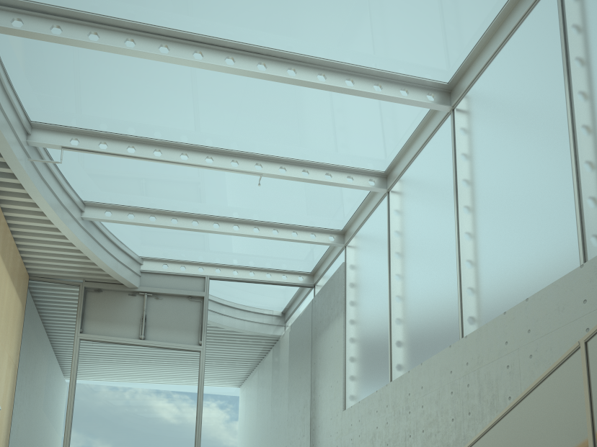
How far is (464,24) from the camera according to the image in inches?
251

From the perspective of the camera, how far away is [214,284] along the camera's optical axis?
431 inches

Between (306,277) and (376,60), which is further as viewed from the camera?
(306,277)

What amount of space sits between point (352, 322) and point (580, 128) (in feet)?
15.9

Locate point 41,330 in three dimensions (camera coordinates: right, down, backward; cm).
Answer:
(-406, 166, -978)

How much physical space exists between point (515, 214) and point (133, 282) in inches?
269

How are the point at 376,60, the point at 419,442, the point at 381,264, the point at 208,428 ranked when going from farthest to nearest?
the point at 208,428, the point at 381,264, the point at 376,60, the point at 419,442

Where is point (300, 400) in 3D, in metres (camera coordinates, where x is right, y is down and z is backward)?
(0.01, 2.99, -10.32)

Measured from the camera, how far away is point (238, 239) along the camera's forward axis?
10210 mm

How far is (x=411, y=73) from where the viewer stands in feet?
22.7

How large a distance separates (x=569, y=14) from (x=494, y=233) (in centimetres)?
170

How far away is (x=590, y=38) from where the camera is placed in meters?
4.97

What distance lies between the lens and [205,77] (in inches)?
272

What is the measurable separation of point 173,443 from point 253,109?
529 centimetres

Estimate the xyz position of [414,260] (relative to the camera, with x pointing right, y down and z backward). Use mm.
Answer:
(1349, 419, -7255)

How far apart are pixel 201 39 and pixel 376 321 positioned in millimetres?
3811

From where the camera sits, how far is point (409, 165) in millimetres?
7951

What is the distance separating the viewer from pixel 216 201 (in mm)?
9120

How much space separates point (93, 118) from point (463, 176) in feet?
13.3

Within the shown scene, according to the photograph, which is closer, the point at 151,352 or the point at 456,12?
the point at 456,12

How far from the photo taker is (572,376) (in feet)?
6.35

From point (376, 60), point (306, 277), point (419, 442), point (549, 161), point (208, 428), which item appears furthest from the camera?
point (306, 277)

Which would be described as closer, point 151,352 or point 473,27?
point 473,27
